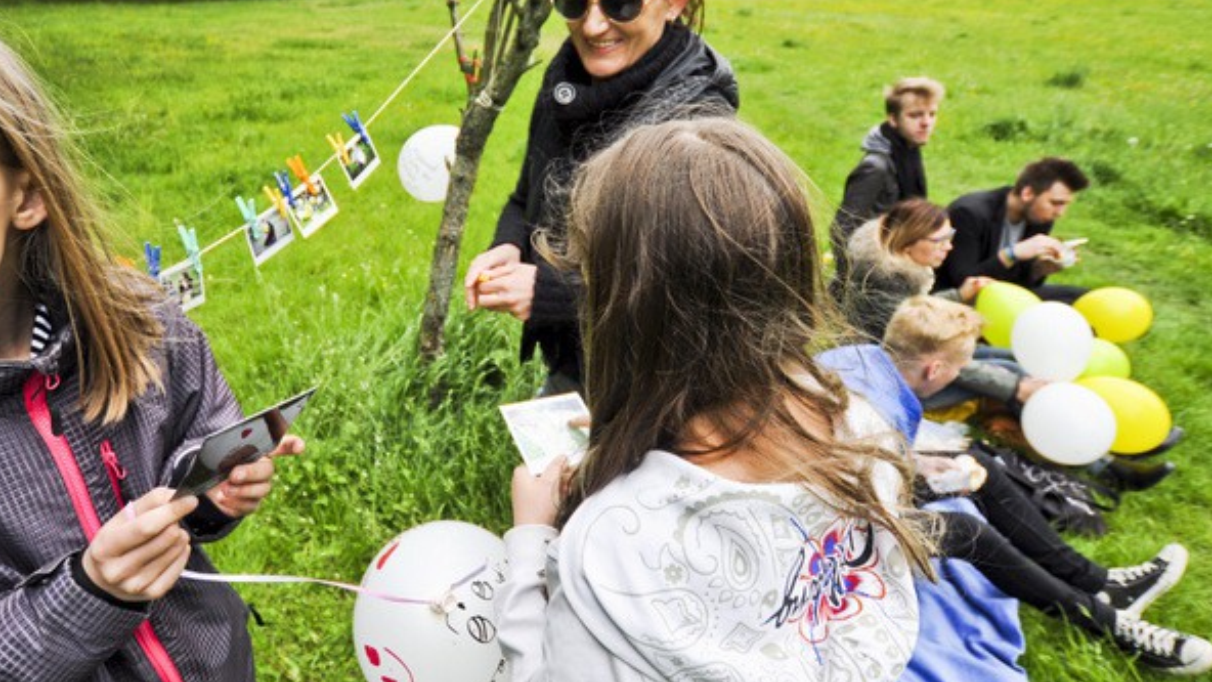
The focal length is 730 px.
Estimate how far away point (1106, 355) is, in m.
3.91
